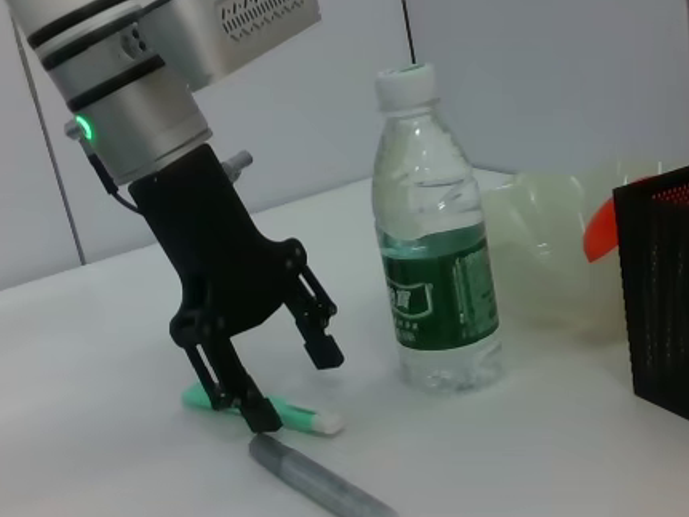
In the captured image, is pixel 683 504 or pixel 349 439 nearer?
pixel 683 504

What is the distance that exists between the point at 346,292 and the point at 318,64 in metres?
0.36

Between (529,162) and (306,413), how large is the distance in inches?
19.45

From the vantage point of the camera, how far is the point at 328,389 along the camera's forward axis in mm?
586

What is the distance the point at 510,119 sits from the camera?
954 millimetres

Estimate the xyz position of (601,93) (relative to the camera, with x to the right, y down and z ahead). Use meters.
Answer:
(0.220, -0.141, 0.825)

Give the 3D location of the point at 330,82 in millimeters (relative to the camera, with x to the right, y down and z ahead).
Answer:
(-15, -189, 1034)

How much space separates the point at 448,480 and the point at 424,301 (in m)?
0.10

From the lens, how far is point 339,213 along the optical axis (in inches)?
38.03

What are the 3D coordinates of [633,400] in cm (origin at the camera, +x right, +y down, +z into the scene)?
(15.0, 7.4, 50.4)

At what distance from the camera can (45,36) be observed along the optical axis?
454 millimetres

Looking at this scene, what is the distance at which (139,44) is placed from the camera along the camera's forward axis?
17.85 inches

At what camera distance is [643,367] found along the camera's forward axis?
1.617 feet

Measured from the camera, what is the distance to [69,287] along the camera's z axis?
888 millimetres

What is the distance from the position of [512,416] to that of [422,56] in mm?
623

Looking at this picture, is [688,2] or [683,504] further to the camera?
[688,2]

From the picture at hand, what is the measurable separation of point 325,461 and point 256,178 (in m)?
0.56

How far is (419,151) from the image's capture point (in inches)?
20.18

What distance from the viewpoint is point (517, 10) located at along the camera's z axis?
888 millimetres

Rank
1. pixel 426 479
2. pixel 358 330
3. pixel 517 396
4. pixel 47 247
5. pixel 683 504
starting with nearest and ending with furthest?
pixel 683 504, pixel 426 479, pixel 517 396, pixel 358 330, pixel 47 247

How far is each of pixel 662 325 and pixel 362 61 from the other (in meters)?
0.64

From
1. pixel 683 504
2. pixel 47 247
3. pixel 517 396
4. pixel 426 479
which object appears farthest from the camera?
pixel 47 247

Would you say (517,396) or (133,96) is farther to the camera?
(517,396)
